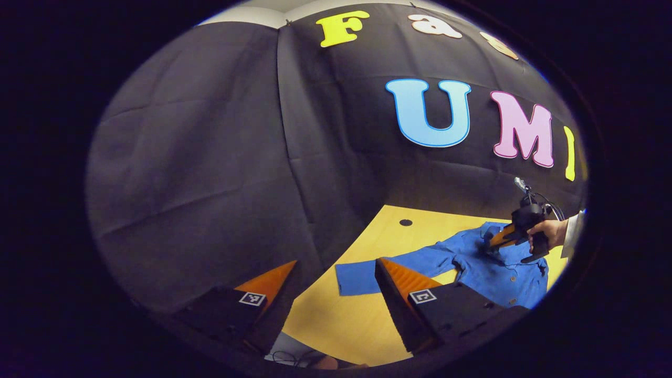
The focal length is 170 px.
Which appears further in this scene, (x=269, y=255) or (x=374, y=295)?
(x=269, y=255)

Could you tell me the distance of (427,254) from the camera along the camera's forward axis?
415 millimetres

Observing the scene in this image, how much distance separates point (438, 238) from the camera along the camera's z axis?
490mm

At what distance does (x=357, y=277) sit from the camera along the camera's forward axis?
37.9 centimetres

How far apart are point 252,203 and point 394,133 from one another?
0.62 meters

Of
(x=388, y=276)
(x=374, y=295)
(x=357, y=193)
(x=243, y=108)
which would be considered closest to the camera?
(x=388, y=276)

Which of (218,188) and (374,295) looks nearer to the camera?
(374,295)

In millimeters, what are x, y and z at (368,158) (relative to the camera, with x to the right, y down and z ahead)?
(136, -168, 678)

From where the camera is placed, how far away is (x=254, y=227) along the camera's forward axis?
604 mm

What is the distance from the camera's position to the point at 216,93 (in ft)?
1.26

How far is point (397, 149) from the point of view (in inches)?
23.70

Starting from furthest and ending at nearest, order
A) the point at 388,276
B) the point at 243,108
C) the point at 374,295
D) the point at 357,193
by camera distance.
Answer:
the point at 357,193 > the point at 243,108 > the point at 374,295 > the point at 388,276

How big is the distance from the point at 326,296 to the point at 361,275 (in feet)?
0.36

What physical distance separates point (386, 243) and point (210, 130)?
740 mm

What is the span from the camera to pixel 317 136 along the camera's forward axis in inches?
26.39

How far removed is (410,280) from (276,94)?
30.14 inches

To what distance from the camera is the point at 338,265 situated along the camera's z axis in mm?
426

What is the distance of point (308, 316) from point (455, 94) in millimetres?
843

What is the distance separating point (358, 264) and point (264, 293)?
0.39 metres

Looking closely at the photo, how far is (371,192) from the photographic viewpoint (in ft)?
2.48

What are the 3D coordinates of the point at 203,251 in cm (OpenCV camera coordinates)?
(-49.3, 24.4, 44.9)

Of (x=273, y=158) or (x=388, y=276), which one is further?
(x=273, y=158)

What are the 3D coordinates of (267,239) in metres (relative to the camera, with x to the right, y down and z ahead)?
(-0.291, 0.222, 0.650)
